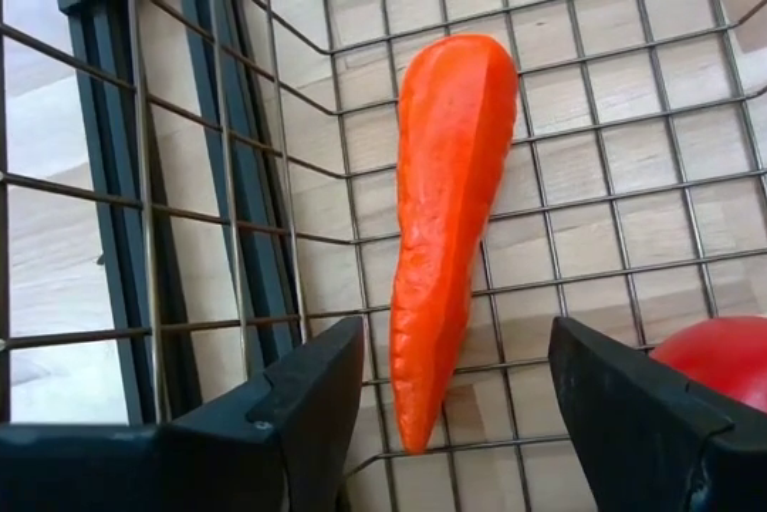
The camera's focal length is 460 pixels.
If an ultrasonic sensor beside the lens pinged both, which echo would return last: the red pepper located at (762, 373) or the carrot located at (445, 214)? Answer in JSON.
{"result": "the carrot"}
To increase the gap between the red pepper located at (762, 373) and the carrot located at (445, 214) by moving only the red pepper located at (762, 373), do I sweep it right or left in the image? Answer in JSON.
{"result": "right"}
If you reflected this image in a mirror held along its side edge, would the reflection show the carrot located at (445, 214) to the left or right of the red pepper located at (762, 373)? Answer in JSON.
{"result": "right"}
